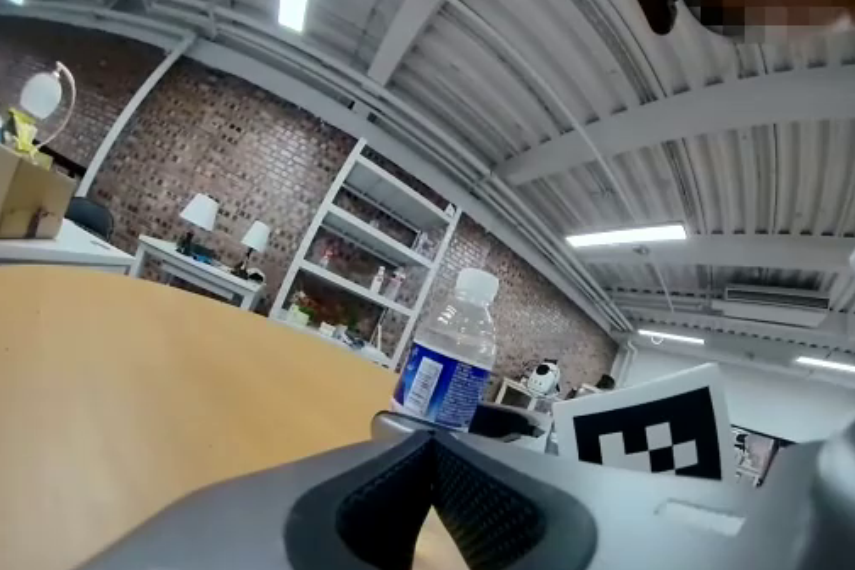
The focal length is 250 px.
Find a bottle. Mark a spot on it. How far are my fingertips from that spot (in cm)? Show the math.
Where the fingertips would meet: at (444, 422), depth ≈ 11.0 cm
Bottle: at (450, 362), depth ≈ 16.6 cm
Ahead = object depth - fingertip depth = 16.6 - 11.0 = 5.6 cm
Right of the fingertips ≈ 0.8 cm
Down from the fingertips ≈ -1.5 cm
Straight-line distance = √(ahead² + right² + down²) = √(5.6² + 0.8² + (-1.5)²) = 5.9 cm
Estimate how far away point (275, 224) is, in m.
2.009
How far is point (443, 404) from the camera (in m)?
0.163
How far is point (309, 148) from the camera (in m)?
2.050
